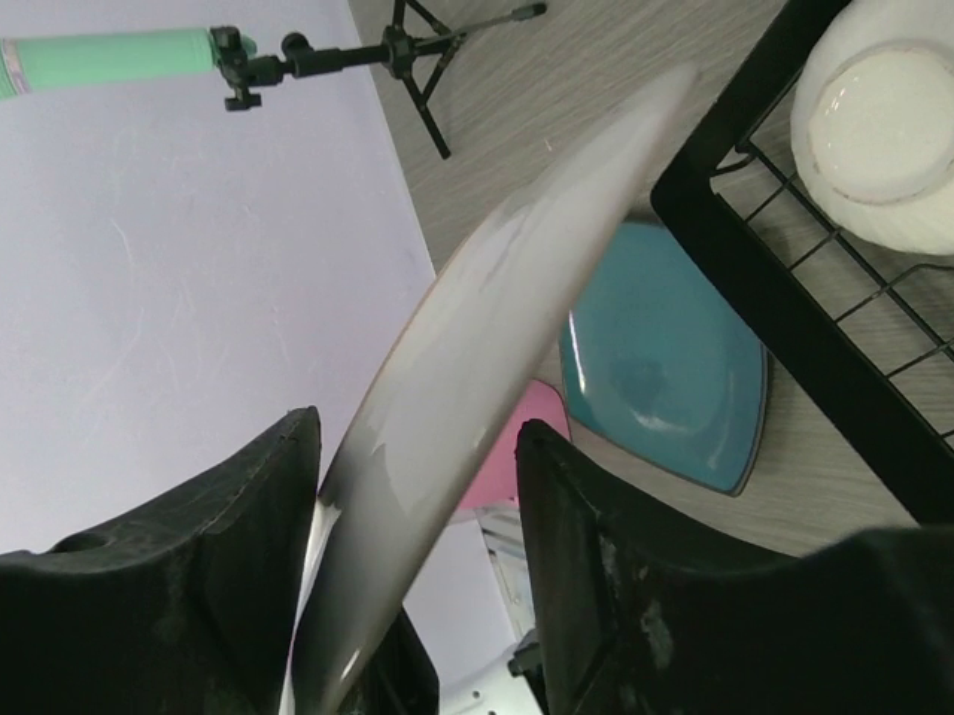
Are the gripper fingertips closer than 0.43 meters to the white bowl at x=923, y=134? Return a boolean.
True
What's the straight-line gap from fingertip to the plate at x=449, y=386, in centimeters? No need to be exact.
Roughly 4 centimeters
